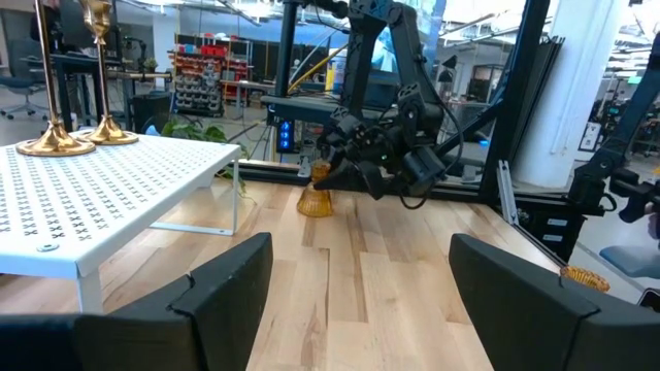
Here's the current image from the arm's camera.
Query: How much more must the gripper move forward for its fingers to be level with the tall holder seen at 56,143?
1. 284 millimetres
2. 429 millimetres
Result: 1
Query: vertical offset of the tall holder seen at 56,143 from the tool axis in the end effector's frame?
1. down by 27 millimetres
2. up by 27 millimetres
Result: 1
